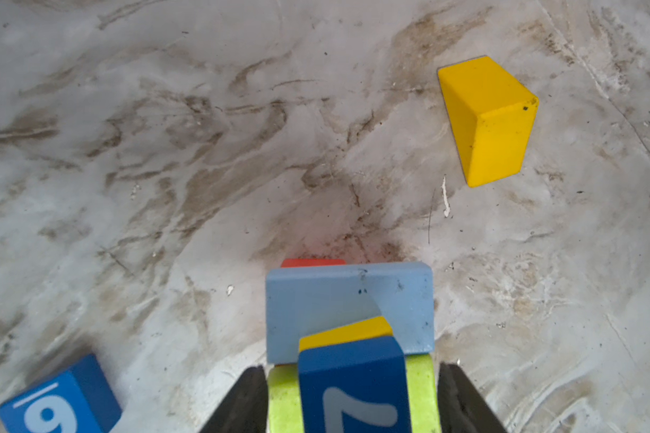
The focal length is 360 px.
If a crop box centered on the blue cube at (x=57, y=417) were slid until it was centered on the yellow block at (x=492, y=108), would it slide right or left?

right

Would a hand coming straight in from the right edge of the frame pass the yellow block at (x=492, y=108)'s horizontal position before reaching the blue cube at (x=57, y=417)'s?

yes

